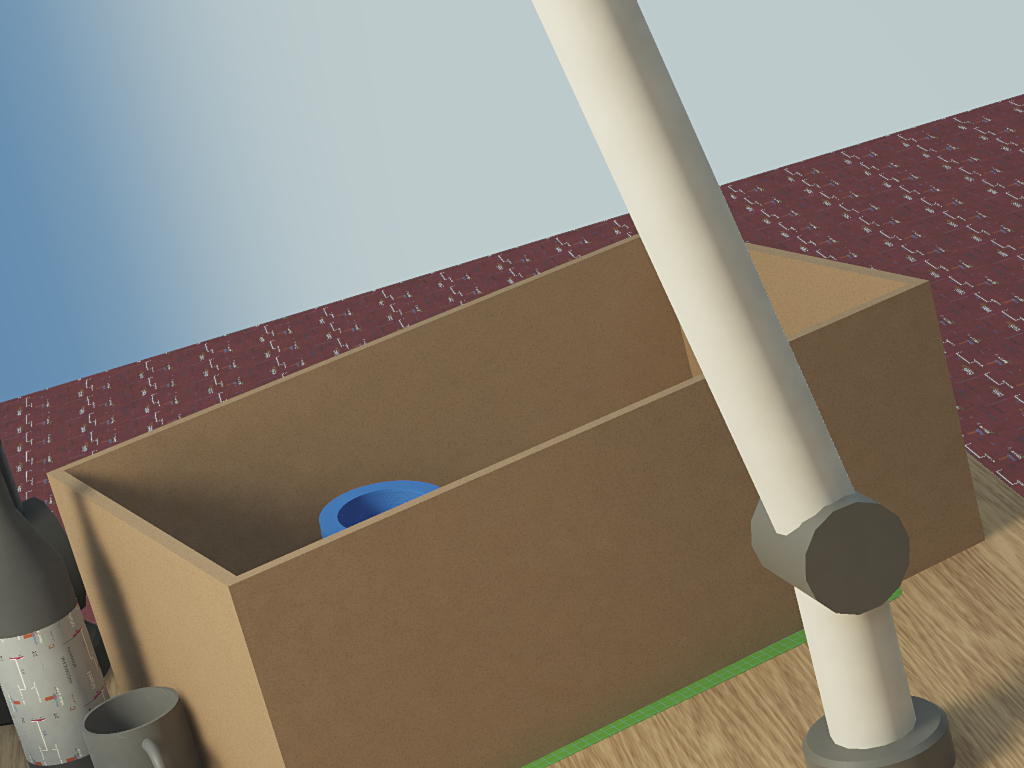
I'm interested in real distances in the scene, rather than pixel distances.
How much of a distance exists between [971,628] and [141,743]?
62.0 cm

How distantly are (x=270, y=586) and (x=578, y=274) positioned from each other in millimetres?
613

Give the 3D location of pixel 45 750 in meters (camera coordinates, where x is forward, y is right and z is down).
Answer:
(1.980, -0.359, 0.282)

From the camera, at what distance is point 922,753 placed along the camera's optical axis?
166.8cm

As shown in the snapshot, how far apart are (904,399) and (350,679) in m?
0.492

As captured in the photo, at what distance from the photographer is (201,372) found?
21.082 ft

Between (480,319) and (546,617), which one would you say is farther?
(480,319)

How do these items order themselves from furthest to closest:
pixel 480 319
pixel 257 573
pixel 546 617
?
1. pixel 480 319
2. pixel 546 617
3. pixel 257 573

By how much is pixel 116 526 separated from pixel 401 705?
0.284 meters

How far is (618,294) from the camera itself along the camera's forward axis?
90.21 inches

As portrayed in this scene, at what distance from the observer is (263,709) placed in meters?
1.769

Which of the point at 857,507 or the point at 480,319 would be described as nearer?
the point at 857,507

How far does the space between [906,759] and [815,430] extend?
0.748 ft

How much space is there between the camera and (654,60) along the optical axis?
1.530m

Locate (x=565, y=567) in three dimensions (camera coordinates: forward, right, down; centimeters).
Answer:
(185.4, 3.9, 13.2)

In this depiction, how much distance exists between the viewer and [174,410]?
6.174 meters

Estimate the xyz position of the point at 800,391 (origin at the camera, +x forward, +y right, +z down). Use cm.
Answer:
(160.9, 18.0, 0.5)

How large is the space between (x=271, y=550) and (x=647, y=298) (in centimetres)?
41.3

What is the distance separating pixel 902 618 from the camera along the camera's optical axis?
1936 mm

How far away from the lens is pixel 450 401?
7.316 ft

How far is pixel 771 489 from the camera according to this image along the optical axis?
162.9cm

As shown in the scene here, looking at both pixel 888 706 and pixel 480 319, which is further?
pixel 480 319

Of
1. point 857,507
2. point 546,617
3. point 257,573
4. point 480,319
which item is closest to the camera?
point 857,507
